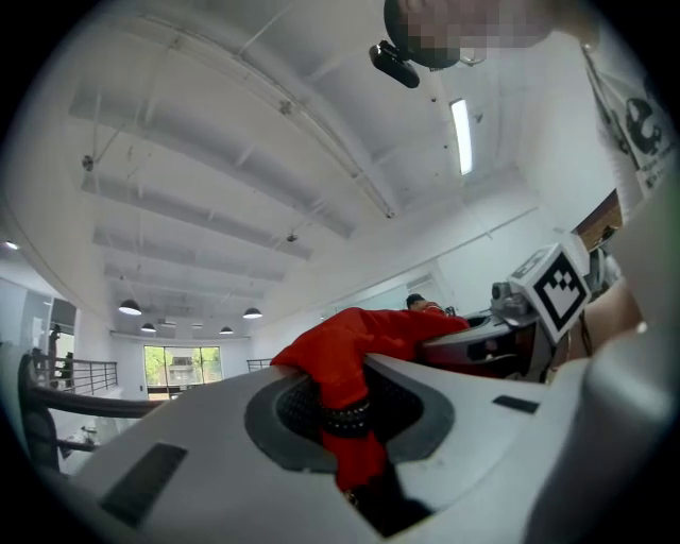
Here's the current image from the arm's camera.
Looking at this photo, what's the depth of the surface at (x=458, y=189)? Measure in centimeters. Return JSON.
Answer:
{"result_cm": 266}
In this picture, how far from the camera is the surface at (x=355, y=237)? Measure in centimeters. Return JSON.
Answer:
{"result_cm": 391}
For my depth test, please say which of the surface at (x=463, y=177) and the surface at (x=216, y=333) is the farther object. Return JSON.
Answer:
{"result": "surface at (x=216, y=333)"}
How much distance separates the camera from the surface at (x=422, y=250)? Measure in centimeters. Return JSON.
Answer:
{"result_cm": 298}
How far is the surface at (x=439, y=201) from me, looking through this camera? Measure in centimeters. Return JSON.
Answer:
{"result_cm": 287}
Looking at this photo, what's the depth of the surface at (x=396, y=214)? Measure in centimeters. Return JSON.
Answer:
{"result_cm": 335}
